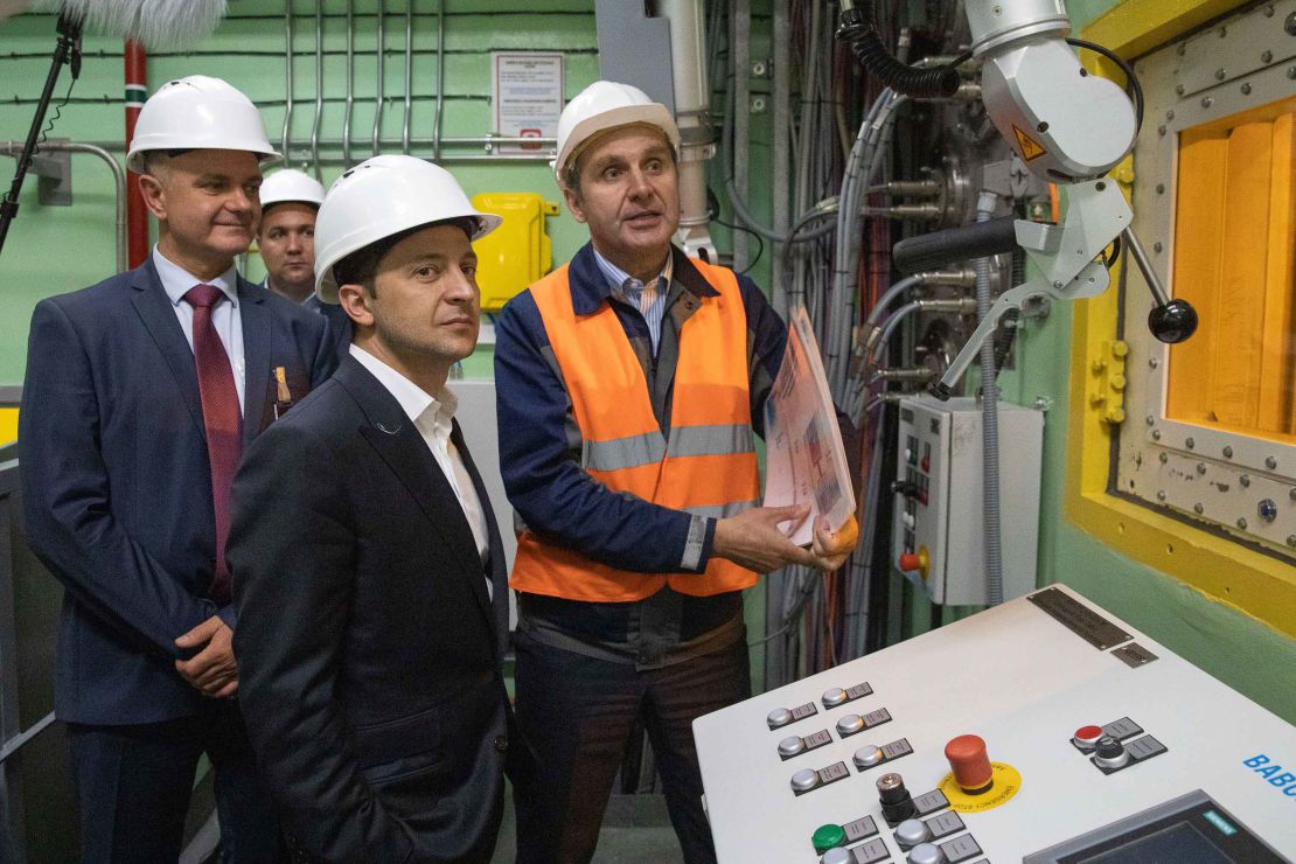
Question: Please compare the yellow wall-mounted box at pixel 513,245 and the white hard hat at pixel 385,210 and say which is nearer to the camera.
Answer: white hard hat

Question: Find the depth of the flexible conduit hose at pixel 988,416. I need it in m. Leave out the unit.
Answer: 2.54

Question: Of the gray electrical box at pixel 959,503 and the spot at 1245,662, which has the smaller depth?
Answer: spot at 1245,662

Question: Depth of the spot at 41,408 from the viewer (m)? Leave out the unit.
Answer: 2.17

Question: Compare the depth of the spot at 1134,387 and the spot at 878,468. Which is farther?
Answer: spot at 878,468

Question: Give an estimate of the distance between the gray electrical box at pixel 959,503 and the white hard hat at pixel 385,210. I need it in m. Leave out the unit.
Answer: 1.36

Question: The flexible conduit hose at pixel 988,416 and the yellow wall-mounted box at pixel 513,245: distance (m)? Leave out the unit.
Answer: 1.57

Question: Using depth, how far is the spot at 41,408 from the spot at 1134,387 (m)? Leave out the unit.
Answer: 1.91

